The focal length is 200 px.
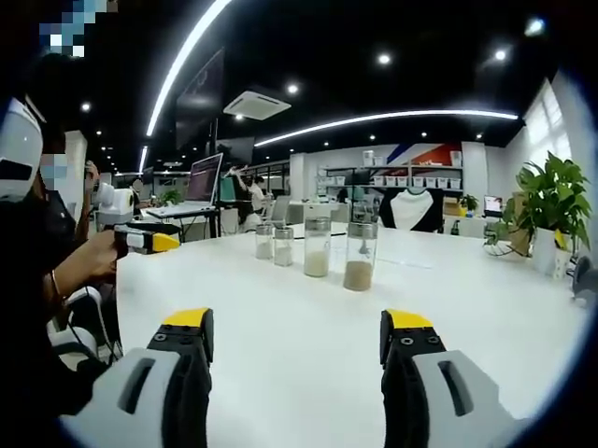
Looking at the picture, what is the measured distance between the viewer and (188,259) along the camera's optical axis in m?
0.477

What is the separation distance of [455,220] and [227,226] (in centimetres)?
291.5

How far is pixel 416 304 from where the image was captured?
262mm

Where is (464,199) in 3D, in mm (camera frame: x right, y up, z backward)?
(2558, 370, -2164)

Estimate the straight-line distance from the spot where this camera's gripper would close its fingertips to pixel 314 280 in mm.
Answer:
267

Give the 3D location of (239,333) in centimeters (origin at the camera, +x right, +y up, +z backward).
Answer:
(-7.1, -13.9, -21.3)

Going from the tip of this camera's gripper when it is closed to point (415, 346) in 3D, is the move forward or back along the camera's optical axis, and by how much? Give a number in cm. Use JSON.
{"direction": "back", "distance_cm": 6.8}

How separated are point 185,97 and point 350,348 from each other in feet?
4.249

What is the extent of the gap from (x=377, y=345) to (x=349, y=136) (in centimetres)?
591.1

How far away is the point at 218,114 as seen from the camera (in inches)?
25.94

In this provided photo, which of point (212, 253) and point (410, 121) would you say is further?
point (410, 121)

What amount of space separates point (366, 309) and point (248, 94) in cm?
317.5

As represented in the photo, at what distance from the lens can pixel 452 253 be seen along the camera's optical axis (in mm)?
518

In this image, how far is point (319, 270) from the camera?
1.304ft

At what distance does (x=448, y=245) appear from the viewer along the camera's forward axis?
0.634m

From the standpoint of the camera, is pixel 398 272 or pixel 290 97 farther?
pixel 290 97

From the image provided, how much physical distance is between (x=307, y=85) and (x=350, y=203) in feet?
8.420

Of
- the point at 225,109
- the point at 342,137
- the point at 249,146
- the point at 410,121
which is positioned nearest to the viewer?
the point at 249,146

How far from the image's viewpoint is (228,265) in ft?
1.504

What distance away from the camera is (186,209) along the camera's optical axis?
2.496ft

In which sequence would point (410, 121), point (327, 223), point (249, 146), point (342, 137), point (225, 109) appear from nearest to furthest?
point (327, 223) → point (249, 146) → point (225, 109) → point (410, 121) → point (342, 137)

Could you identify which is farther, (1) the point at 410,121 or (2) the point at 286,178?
(2) the point at 286,178

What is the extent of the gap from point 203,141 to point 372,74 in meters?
4.299

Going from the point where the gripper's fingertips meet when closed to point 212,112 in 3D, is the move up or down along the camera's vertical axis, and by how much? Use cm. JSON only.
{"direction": "up", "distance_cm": 51.1}

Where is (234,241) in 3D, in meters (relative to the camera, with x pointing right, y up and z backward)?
(-0.233, -0.067, -0.724)

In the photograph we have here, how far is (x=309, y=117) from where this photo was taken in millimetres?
4105

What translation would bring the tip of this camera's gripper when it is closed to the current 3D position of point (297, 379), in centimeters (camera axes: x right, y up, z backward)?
(-1.0, -9.4, -1.7)
